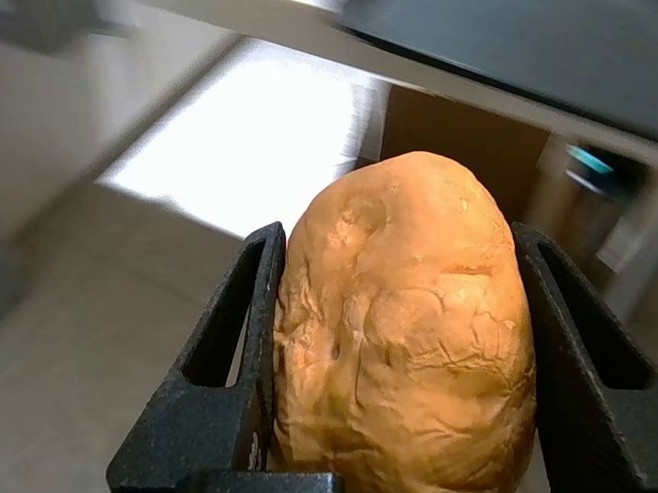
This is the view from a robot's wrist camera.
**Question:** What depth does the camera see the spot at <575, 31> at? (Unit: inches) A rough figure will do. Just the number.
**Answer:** 14

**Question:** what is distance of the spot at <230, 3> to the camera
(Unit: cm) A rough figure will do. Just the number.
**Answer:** 40

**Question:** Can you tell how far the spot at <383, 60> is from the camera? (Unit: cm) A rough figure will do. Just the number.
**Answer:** 35

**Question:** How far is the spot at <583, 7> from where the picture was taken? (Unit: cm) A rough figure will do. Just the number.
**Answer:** 38

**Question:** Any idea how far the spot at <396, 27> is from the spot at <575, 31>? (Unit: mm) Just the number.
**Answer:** 133

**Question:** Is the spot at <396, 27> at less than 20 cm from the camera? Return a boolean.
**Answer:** False

